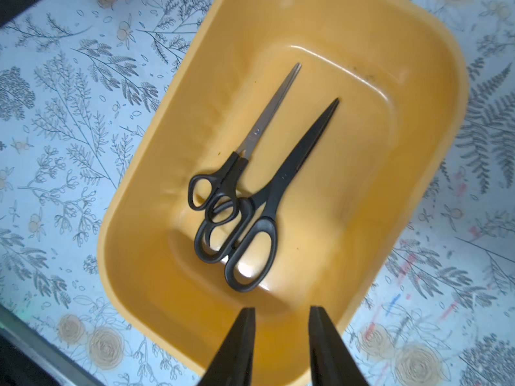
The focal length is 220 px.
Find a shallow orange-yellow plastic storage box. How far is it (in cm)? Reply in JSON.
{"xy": [378, 55], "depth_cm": 17.0}
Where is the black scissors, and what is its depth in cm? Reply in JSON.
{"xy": [268, 196], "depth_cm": 18.8}
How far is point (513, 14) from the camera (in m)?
0.179
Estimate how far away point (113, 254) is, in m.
0.147
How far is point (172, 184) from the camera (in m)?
0.181
